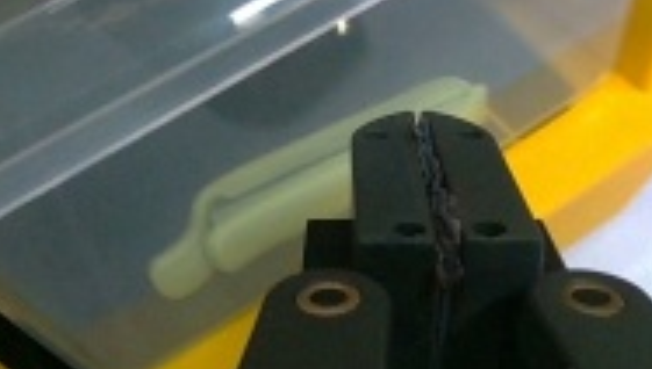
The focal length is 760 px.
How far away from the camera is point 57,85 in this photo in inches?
2.52

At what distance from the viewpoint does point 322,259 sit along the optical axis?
88mm

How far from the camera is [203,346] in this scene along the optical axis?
0.353 feet

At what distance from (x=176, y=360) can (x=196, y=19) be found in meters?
0.055

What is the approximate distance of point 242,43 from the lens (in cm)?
7.0

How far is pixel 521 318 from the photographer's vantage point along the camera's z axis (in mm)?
75

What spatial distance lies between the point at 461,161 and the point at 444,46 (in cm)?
2.5

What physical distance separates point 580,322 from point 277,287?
29 mm

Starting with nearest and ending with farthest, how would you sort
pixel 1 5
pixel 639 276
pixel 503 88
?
pixel 1 5 < pixel 503 88 < pixel 639 276

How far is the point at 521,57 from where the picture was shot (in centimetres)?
12.1

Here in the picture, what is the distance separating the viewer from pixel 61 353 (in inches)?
4.08

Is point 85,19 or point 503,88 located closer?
point 85,19

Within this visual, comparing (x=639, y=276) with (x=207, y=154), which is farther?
(x=639, y=276)

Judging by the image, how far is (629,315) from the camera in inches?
2.78

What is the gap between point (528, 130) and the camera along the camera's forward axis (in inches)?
5.57

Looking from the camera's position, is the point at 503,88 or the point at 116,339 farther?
the point at 503,88

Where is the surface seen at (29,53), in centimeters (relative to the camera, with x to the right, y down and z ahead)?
(-2.4, -1.1, 6.2)

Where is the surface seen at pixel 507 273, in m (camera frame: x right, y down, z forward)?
(0.019, 0.009, 0.078)

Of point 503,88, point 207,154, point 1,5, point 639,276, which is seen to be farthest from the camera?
point 639,276

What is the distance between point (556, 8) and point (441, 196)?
0.156 feet

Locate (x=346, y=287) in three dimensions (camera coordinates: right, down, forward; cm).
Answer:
(0.2, 1.0, 7.5)

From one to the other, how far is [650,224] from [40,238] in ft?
0.402

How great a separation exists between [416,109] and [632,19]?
0.059 m
